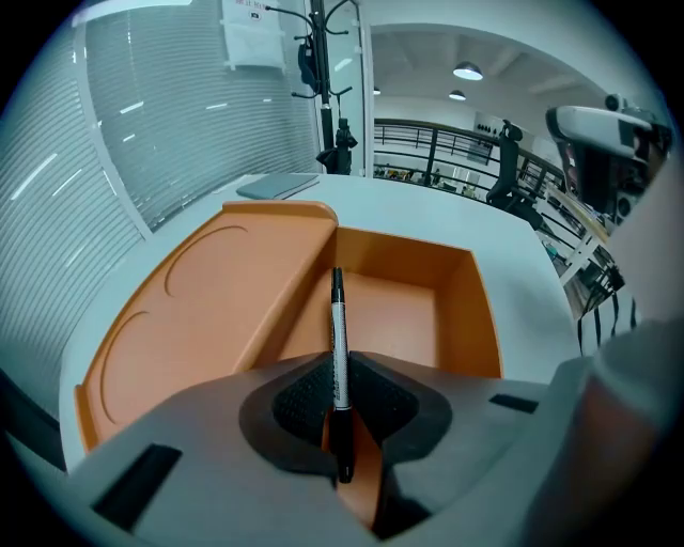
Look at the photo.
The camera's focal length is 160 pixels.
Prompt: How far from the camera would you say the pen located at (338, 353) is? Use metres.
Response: Approx. 0.10 m.

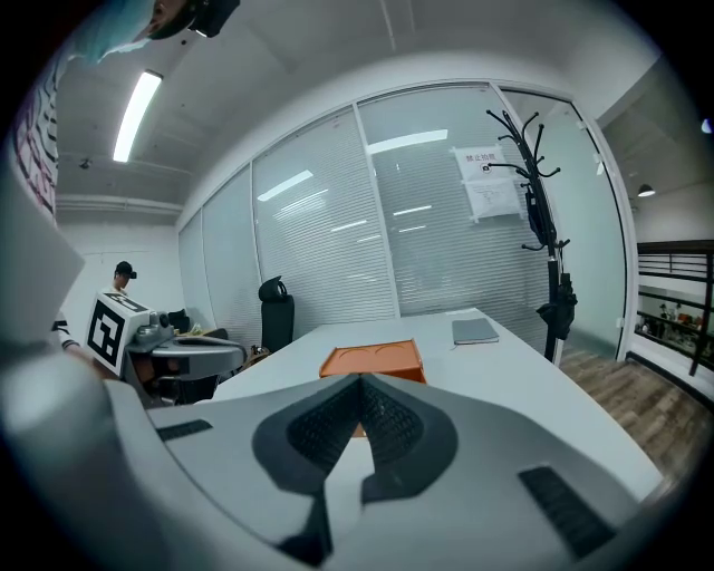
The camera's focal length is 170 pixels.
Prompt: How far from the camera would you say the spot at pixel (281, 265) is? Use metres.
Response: Approx. 1.26 m.

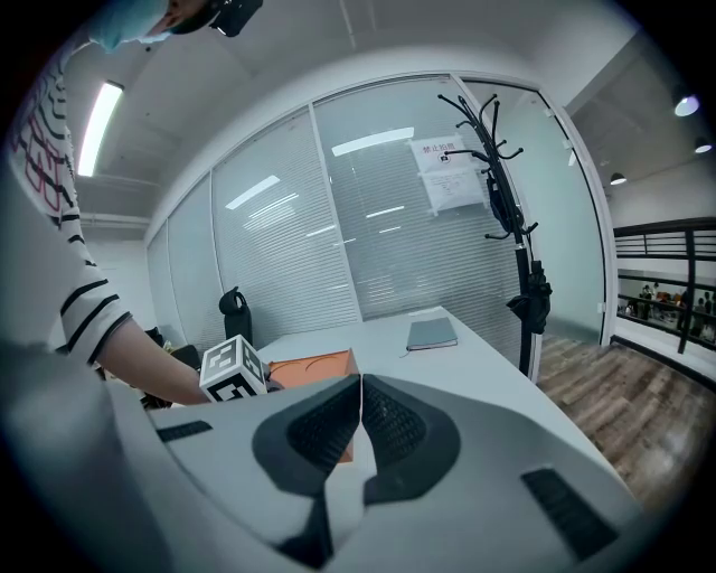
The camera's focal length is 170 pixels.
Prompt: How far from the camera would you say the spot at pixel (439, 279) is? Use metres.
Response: Approx. 0.88 m.

